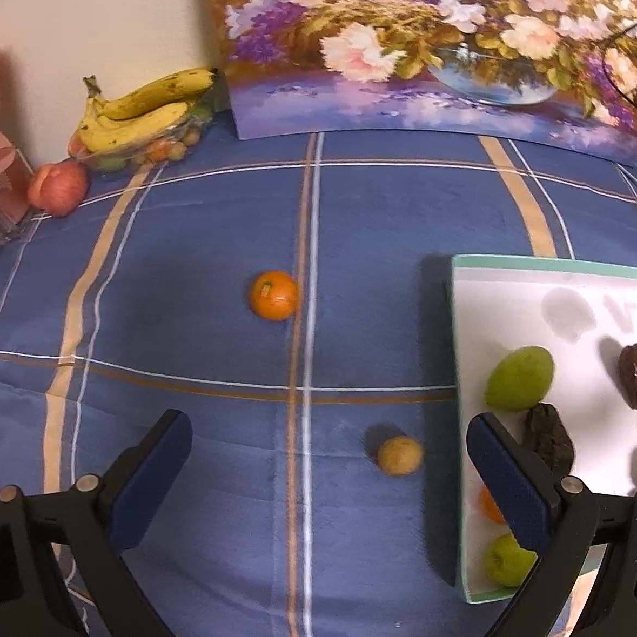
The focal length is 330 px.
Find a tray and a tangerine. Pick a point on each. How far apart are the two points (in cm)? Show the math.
Tray: at (580, 311), depth: about 22.0 cm
Tangerine: at (274, 296), depth: about 22.4 cm
Difference in the image plane: about 25.0 cm
Depth difference = 22.4 - 22.0 = 0.4 cm
Total distance = sqrt(difference in the image plane^2 + depth difference^2) = sqrt(25.0^2 + 0.4^2) = 25.0 cm
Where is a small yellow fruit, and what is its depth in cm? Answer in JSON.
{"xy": [400, 455], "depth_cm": 17.5}
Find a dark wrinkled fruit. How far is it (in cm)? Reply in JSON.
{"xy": [547, 438], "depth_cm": 16.0}
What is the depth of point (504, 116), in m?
0.306
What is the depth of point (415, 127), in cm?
33.6
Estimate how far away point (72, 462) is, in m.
0.197
